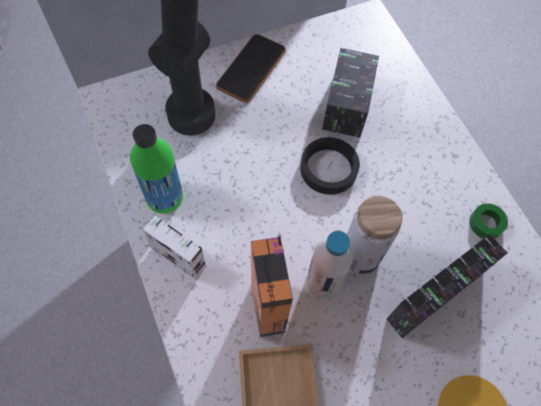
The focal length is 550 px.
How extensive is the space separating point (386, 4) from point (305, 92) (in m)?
1.593

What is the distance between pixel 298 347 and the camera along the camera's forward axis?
0.784 metres

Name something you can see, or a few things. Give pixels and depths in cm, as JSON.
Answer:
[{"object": "bottle", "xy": [329, 265], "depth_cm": 72.0}, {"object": "phone", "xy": [250, 68], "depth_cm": 100.8}]

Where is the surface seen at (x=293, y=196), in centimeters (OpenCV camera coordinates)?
(3.8, -1.1, 90.6)

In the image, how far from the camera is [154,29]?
111.0 centimetres

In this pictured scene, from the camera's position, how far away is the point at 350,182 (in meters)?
0.893

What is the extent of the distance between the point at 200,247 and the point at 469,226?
43.9 cm

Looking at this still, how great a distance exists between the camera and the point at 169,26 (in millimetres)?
737

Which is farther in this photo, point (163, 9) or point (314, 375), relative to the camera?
point (314, 375)

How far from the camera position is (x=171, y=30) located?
2.427ft

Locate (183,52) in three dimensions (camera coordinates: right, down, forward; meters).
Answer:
(-0.123, -0.212, 0.776)

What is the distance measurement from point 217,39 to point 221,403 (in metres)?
0.778

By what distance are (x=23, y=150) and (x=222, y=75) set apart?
1297 mm

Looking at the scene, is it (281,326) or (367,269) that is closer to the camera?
(281,326)

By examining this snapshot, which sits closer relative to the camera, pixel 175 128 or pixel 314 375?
pixel 314 375

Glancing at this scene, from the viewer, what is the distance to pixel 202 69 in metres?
1.014

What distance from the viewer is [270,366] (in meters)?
0.784

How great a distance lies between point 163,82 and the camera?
998 millimetres
